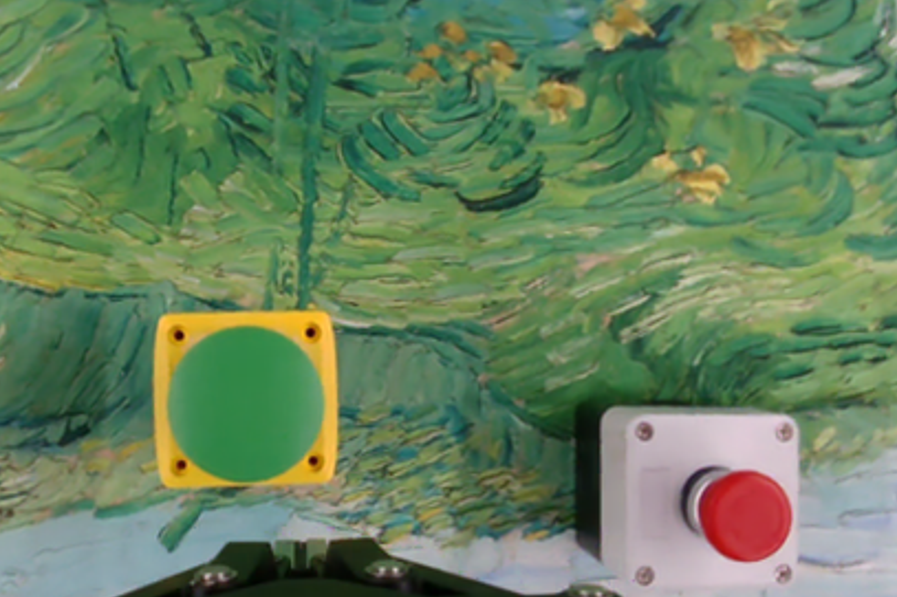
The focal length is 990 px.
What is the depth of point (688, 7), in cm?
48.0
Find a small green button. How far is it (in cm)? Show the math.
Position in the image: (247, 388)
Edges: (168, 404), (322, 404)
Size in the image = 322 - 168 = 154 px
Actual size ≈ 5.9 cm
Depth = focal length * actual size / size in the image = 990 * 5.9 / 154 = 37.9 cm
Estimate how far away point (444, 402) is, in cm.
47.3
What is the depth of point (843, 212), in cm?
48.3
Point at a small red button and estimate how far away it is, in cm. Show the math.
Position in the image: (743, 512)
Edges: (699, 516), (790, 516)
Size in the image = 790 - 699 = 91 px
Actual size ≈ 3.4 cm
Depth = focal length * actual size / size in the image = 990 * 3.4 / 91 = 37.0 cm
